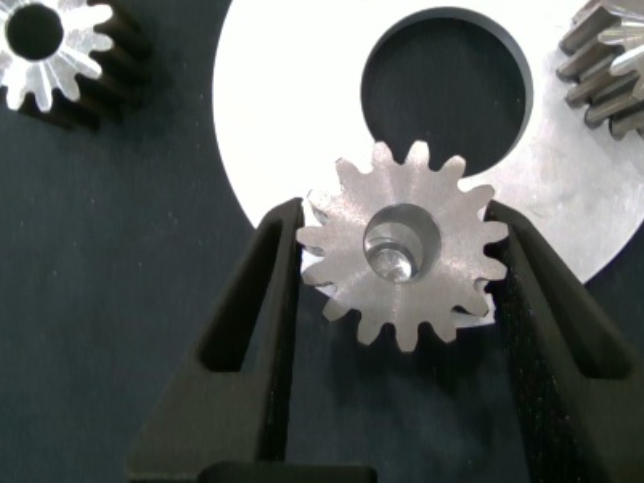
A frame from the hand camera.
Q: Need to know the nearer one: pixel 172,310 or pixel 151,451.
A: Pixel 151,451
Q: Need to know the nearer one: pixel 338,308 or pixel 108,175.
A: Pixel 338,308
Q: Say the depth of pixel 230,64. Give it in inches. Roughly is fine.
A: 6 in
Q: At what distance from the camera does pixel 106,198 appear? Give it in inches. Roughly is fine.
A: 6 in
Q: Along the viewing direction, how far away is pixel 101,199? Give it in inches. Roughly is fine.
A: 6 in
